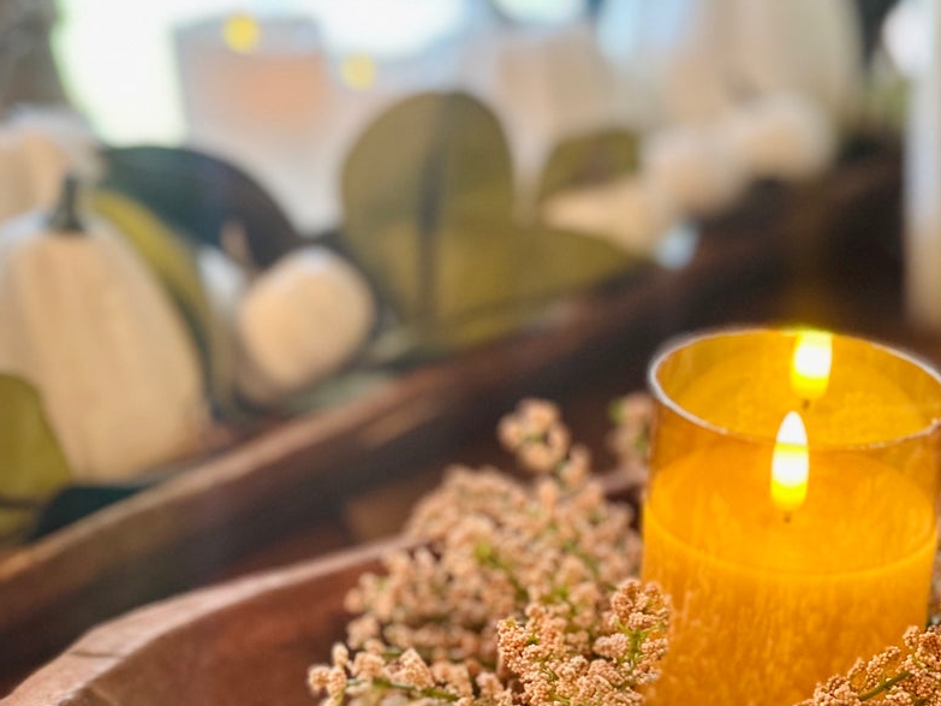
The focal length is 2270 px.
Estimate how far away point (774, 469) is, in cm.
57.7
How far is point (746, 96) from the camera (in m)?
1.219
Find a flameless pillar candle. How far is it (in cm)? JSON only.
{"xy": [784, 522], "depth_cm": 58.4}
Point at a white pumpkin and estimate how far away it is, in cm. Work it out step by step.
Location: (89, 342)
Edges: (10, 221), (167, 462)
Size in the image = √((167 − 10)² + (462 − 221)²) = 288 px
Real size ≈ 9.5 cm
Distance from the camera = focal length × real size ÷ size in the image = 2270 × 9.5 ÷ 288 = 74.9 cm
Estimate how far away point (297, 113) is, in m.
0.941
